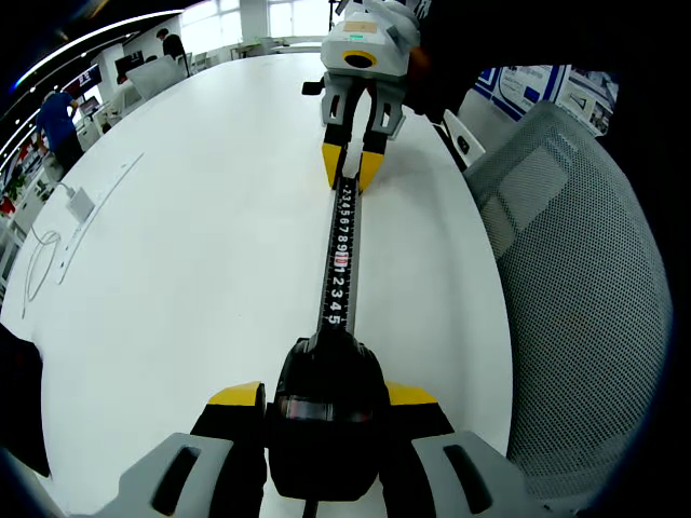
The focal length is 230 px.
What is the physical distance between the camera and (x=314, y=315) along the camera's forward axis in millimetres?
171

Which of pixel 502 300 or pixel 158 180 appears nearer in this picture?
pixel 502 300

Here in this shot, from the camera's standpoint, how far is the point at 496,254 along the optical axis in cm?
23.9

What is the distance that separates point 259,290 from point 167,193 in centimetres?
21.1

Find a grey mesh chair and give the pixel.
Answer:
[561,292]

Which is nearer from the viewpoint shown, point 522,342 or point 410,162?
point 522,342

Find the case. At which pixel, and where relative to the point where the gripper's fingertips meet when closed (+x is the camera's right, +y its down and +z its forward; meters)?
(327,411), offset (-0.006, -0.011, -0.046)

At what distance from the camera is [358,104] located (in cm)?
38.9

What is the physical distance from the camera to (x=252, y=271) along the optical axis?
0.187m

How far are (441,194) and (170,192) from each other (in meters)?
0.352

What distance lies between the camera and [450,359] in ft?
0.514

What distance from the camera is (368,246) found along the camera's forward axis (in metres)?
0.204

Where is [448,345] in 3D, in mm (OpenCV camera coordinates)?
(93, 58, 162)

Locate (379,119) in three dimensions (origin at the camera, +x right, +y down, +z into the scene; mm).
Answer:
(45, -152, 187)

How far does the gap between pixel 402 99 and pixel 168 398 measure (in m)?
0.341

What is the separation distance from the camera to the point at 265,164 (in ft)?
0.853

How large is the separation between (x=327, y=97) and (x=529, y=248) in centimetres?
27.8

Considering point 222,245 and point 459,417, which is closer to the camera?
point 459,417

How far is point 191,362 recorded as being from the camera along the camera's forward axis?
0.477 ft
